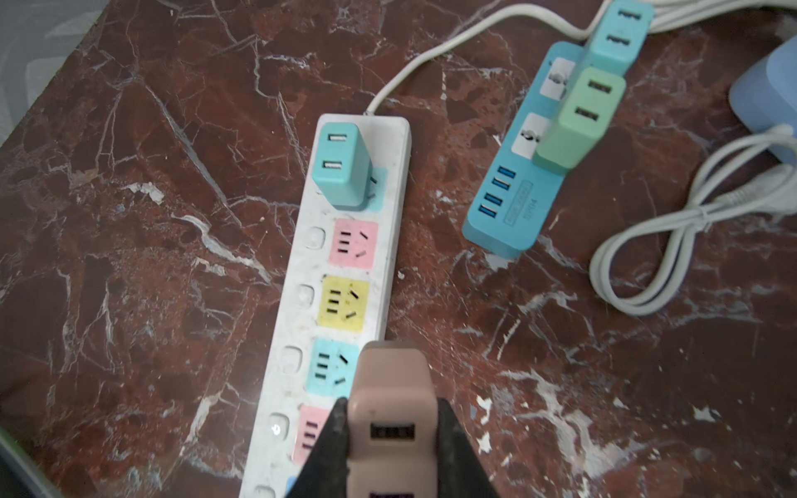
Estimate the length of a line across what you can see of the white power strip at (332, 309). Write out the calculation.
Actual size ≈ 8.0 cm
Edges: (281, 299), (386, 321)
Apparent size = √((386 - 281)² + (321 - 299)²) = 107 px
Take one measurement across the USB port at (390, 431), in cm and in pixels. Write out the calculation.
Actual size ≈ 1.2 cm
Edges: (370, 431), (414, 432)
Apparent size = √((414 - 370)² + (432 - 431)²) = 44 px
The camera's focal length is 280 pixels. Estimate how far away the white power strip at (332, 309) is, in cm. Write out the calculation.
Distance = focal length × actual size / apparent size = 280 × 8.0 / 107 = 20.9 cm
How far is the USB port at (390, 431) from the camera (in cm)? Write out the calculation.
Distance = focal length × actual size / apparent size = 280 × 1.2 / 44 = 7.6 cm
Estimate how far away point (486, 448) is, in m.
0.199
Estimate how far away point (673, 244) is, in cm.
20.3
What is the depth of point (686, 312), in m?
0.198
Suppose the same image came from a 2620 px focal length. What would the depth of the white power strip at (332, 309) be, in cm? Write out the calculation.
Distance = focal length × actual size / apparent size = 2620 × 8.0 / 107 = 195.9 cm
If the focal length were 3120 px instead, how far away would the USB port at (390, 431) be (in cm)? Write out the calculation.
Distance = focal length × actual size / apparent size = 3120 × 1.2 / 44 = 85.1 cm
